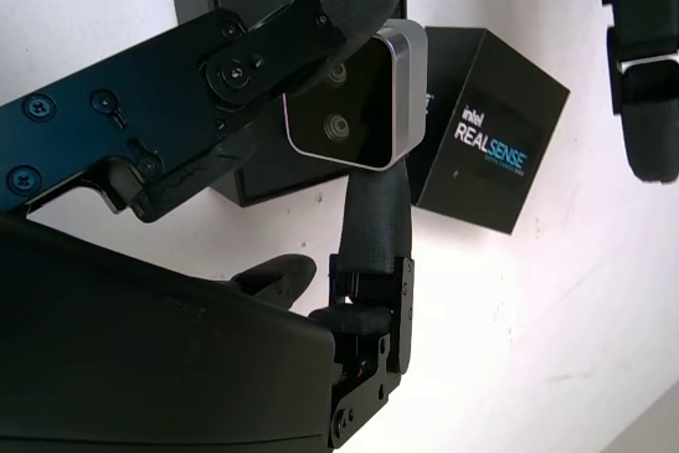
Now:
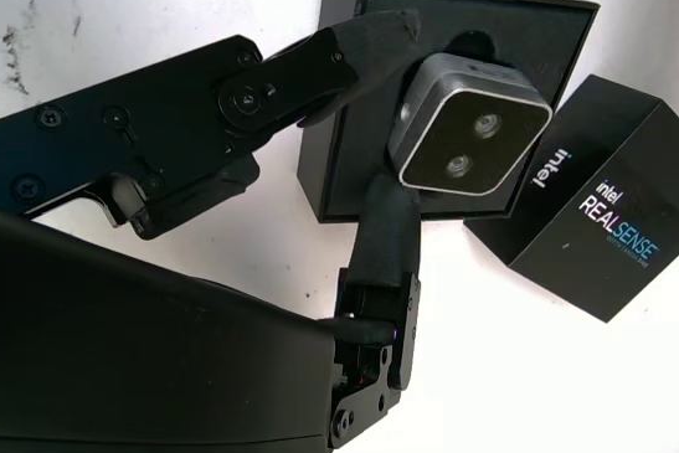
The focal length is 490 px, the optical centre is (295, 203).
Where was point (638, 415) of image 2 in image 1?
[563, 315]
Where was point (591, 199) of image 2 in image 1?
[461, 126]
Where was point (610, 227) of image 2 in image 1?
[484, 147]
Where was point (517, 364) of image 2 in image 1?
[453, 303]
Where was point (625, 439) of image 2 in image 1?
[560, 342]
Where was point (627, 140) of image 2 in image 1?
[471, 68]
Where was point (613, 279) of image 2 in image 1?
[502, 193]
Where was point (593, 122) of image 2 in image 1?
[441, 63]
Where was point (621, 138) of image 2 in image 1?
[466, 68]
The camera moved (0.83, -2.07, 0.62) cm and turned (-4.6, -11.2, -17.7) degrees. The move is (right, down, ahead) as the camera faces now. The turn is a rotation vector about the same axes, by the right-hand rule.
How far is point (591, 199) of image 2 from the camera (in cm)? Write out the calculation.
In image 1: (461, 126)
Lens distortion: small
Corrected for the turn = (461, 126) rotated by (4.6, 11.2, 17.7) degrees = (603, 152)
Disparity in y = 152 - 199 = -47 px
Pixels from centre = 152 - 203 = -51 px
Depth = (focal length * move down - pixels from centre * move ahead) / disparity = (490 * (-2.07) - (-51) * 0.62) / (-47) = (-1014.3 - (-31.62)) / (-47) = -982.68 / (-47) = 20.9 cm
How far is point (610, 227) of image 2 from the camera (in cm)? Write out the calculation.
In image 1: (484, 147)
Lens distortion: small
Corrected for the turn = (484, 147) rotated by (4.6, 11.2, 17.7) degrees = (621, 182)
Disparity in y = 182 - 227 = -45 px
Pixels from centre = 182 - 203 = -21 px
Depth = (focal length * move down - pixels from centre * move ahead) / disparity = (490 * (-2.07) - (-21) * 0.62) / (-45) = (-1014.3 - (-13.02)) / (-45) = -1001.28 / (-45) = 22.3 cm
